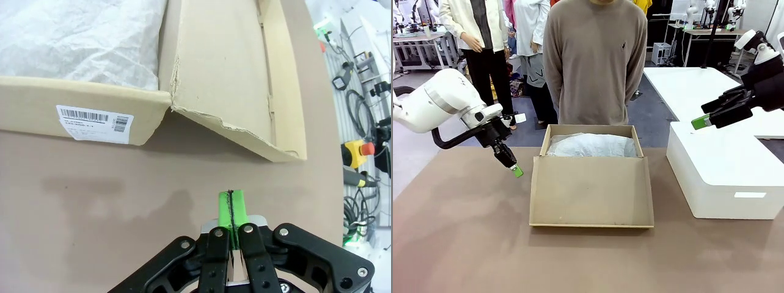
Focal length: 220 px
> depth from camera for the barcode label at x=94, y=122
Tell me briefly.
The barcode label at x=94, y=122 sits 14.0 centimetres from the camera.
> depth from camera for the spot at pixel x=328, y=51
Tell me briefly.
The spot at pixel x=328, y=51 sits 66.6 centimetres from the camera.
> depth from camera for the spot at pixel x=172, y=41
Tell me briefly.
The spot at pixel x=172, y=41 sits 13.9 centimetres from the camera.
> depth from camera for the spot at pixel x=128, y=135
Tell me briefly.
The spot at pixel x=128, y=135 sits 17.1 centimetres from the camera.
> depth from camera for the spot at pixel x=139, y=264
Tell me briefly.
The spot at pixel x=139, y=264 sits 19.9 centimetres from the camera.
